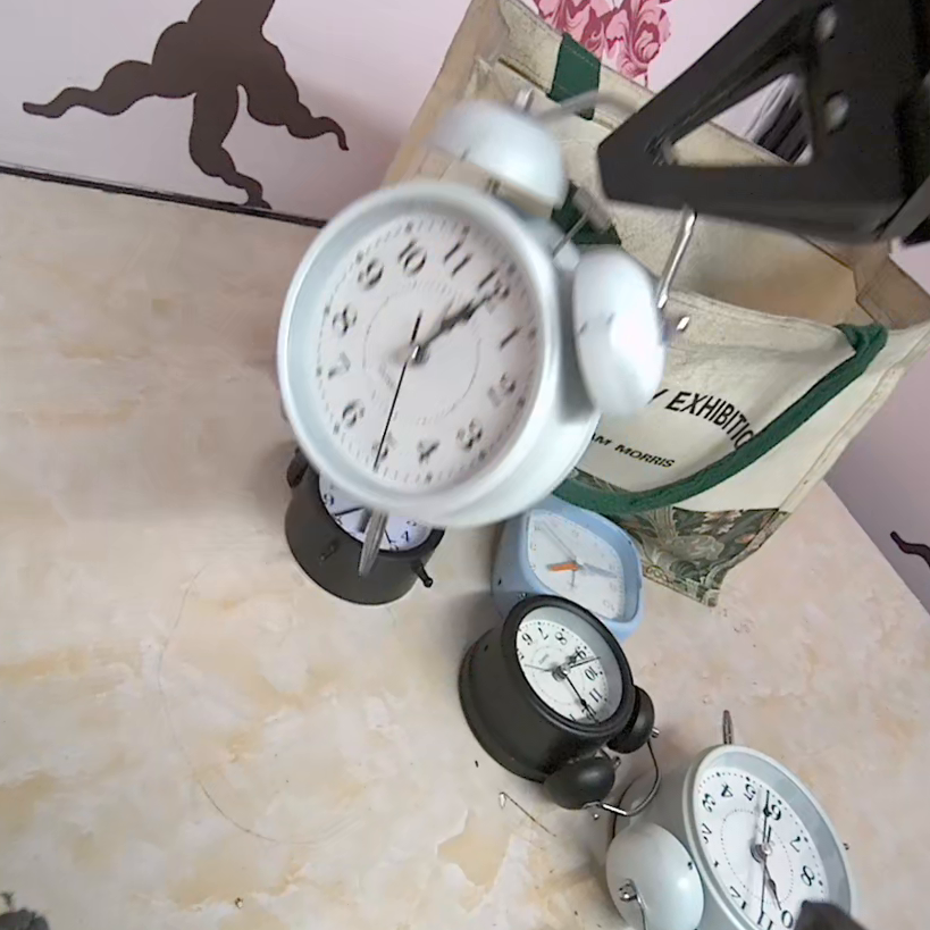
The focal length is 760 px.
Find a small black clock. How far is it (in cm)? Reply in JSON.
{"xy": [553, 702], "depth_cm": 40.0}
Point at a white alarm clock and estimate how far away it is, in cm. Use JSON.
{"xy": [447, 390], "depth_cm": 25.6}
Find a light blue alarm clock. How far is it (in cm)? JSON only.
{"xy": [569, 555], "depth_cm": 48.7}
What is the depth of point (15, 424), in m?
0.40
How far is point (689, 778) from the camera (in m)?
0.39
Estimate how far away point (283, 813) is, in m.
0.34
